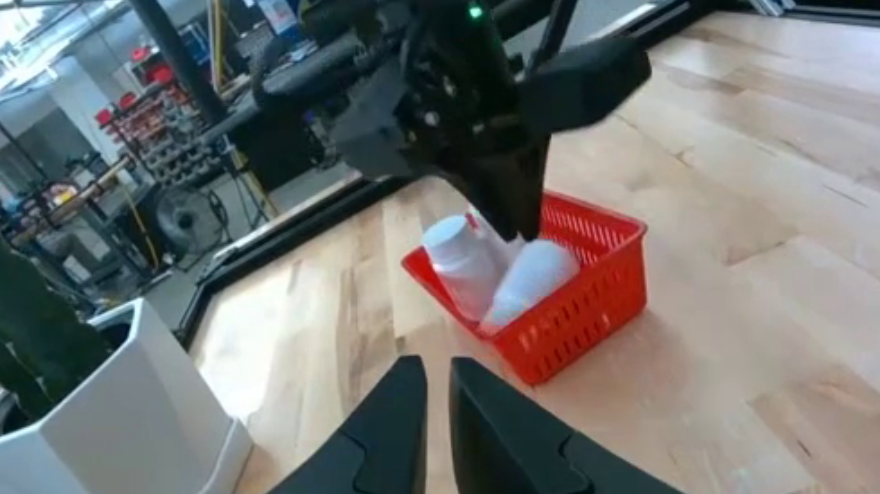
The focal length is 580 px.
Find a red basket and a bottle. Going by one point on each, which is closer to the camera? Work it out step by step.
Red basket: at (541, 344), depth ~ 34.4 cm
Bottle: at (469, 272), depth ~ 38.9 cm
Compare the depths: 34.4 < 38.9
Answer: red basket
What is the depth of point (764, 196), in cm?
38.9
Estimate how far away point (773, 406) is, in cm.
26.7
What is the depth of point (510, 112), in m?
0.306
